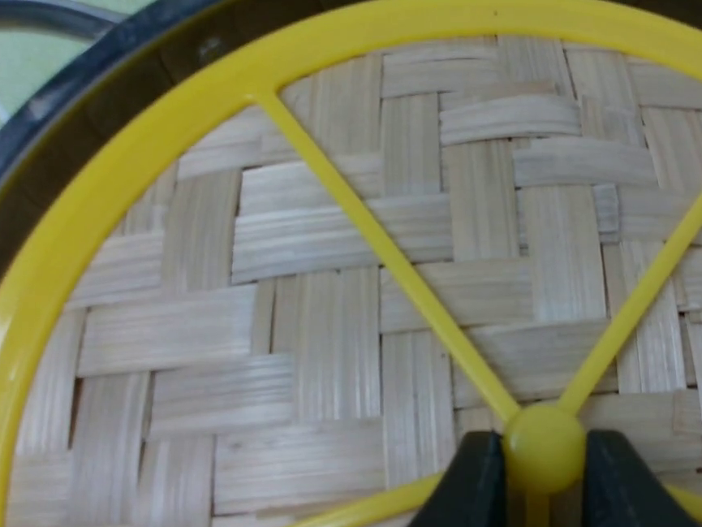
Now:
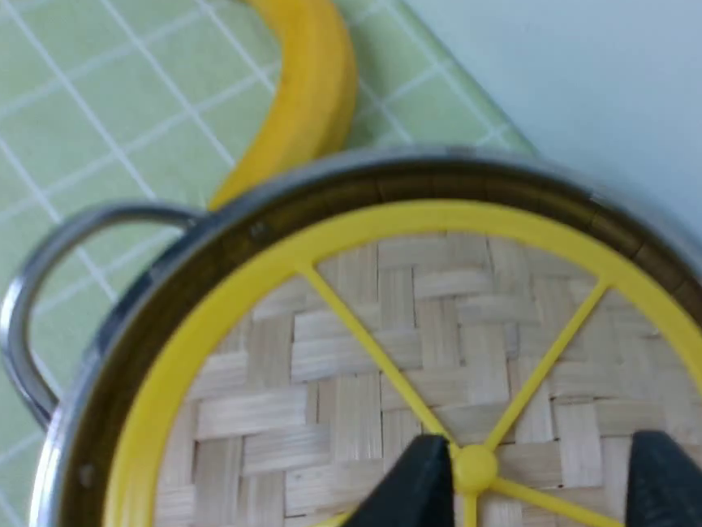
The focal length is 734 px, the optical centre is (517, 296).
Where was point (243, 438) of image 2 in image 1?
[151, 375]
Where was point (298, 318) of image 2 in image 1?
[248, 176]
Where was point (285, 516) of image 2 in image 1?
[212, 515]
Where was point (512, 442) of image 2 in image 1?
[613, 390]
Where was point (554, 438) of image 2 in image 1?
[688, 385]
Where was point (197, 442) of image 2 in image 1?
[79, 378]
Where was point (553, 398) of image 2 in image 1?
[684, 312]
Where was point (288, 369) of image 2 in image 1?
[228, 260]
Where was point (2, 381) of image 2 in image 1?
out of view
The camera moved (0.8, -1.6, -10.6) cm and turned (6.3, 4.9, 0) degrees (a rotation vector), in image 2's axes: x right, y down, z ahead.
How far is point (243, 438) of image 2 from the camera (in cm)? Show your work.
Same point in image 1: (151, 375)
Lens distortion: small
Without the rotation = (151, 375) rotated by (-6.3, -4.9, 0) degrees = (61, 464)
Parallax in x = 61 - 243 = -182 px
Pixels from centre = 61 - 517 = -456 px
Depth = (focal length * move right - pixels from centre * move ahead) / parallax = (734 * 0.8 - (-456) * (-10.6)) / (-182) = (587.2 - 4833.6) / (-182) = -4246.4 / (-182) = 23.3 cm
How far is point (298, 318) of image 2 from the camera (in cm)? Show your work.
Same point in image 1: (248, 176)
Lens distortion: small
Without the rotation = (248, 176) rotated by (-6.3, -4.9, 0) degrees = (178, 255)
Parallax in x = 178 - 298 = -120 px
Pixels from centre = 178 - 517 = -339 px
Depth = (focal length * move right - pixels from centre * move ahead) / parallax = (734 * 0.8 - (-339) * (-10.6)) / (-120) = (587.2 - 3593.4) / (-120) = -3006.2 / (-120) = 25.1 cm
